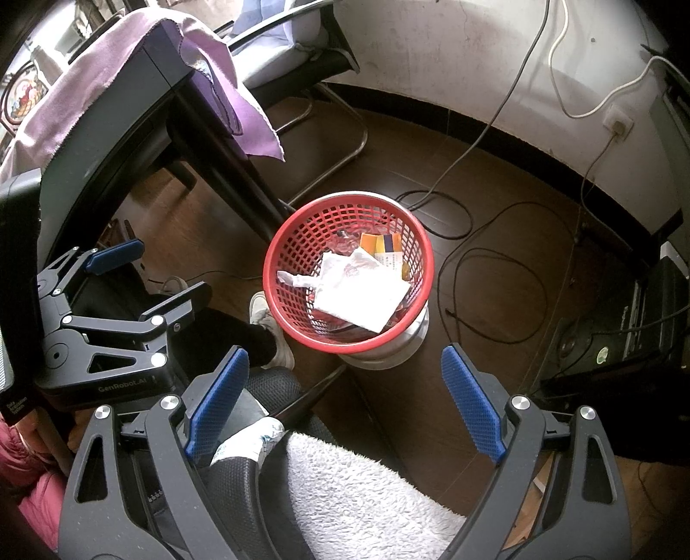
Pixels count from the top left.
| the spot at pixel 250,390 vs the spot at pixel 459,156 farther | The spot at pixel 459,156 |
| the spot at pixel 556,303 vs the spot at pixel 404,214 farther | The spot at pixel 556,303 |
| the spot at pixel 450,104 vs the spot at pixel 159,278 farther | The spot at pixel 159,278 |
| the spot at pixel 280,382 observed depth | 0.28 metres |
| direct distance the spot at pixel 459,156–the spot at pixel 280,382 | 0.95 metres |
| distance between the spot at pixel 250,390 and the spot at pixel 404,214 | 0.28 metres |
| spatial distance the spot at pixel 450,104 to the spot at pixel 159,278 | 1.37 metres |
